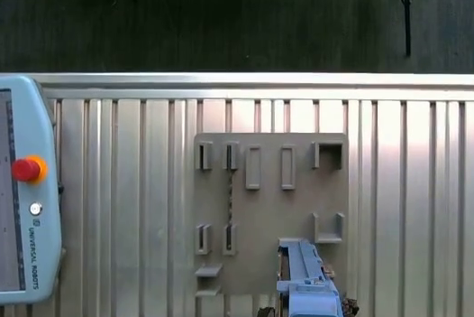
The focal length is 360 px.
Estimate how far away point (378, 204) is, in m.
0.48
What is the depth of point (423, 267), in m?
0.48
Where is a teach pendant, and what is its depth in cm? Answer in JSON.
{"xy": [22, 197], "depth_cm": 45.0}
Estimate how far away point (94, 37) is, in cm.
131.7
